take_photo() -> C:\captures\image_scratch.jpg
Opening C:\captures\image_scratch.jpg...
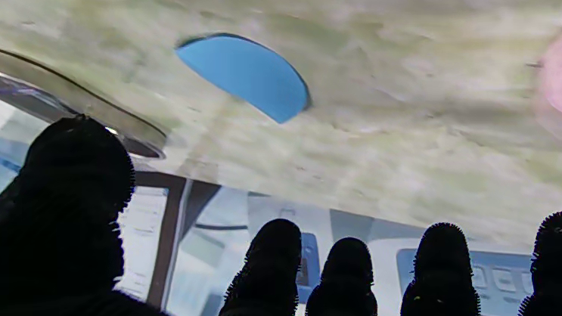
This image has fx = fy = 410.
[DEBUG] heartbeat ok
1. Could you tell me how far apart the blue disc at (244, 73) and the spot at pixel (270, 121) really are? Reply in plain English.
Straight-line distance, the blue disc at (244, 73) to the spot at pixel (270, 121): 63 millimeters.
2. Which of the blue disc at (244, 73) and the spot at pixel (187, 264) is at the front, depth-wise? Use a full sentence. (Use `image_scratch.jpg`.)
Comparing the blue disc at (244, 73) with the spot at pixel (187, 264), the nearer to the camera is the blue disc at (244, 73).
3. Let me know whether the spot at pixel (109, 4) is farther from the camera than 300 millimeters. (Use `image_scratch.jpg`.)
No
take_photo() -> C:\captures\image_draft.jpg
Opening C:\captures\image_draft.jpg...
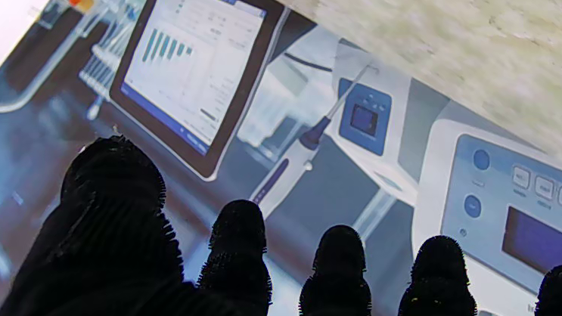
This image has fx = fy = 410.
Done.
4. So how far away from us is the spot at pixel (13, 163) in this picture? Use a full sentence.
Looking through the camera, the spot at pixel (13, 163) is about 1020 millimeters away.
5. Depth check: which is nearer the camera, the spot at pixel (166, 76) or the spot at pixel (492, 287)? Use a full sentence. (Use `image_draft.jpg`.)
Of the two, the spot at pixel (166, 76) and the spot at pixel (492, 287), the one nearest the camera is the spot at pixel (492, 287).
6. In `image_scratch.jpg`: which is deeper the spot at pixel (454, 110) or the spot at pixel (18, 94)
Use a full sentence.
Checking the spot at pixel (454, 110) against the spot at pixel (18, 94), the farther from the camera turns out to be the spot at pixel (18, 94).
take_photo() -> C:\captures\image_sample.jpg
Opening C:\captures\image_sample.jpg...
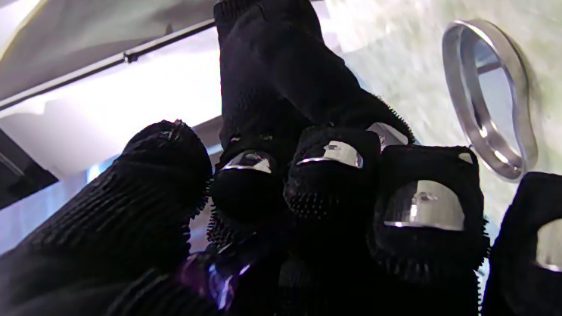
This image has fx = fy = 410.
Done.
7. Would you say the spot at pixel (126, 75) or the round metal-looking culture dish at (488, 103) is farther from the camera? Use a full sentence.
Of the spot at pixel (126, 75) and the round metal-looking culture dish at (488, 103), the more distant from the viewpoint is the spot at pixel (126, 75).
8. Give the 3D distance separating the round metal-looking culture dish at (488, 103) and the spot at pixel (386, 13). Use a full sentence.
A straight line from the round metal-looking culture dish at (488, 103) to the spot at pixel (386, 13) would be 249 millimeters long.
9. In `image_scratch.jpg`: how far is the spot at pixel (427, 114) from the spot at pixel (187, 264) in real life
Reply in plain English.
Straight-line distance, the spot at pixel (187, 264) to the spot at pixel (427, 114): 584 millimeters.
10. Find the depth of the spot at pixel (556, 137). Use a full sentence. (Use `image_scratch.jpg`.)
The picture puts the spot at pixel (556, 137) at a depth of 188 millimeters.
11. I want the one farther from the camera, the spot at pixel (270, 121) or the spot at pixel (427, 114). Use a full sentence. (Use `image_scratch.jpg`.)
Measured from the camera, the farther of the spot at pixel (270, 121) and the spot at pixel (427, 114) is the spot at pixel (270, 121).
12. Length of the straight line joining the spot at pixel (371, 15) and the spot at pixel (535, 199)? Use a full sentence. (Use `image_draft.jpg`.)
The distance separating the spot at pixel (371, 15) and the spot at pixel (535, 199) is roughly 352 millimeters.
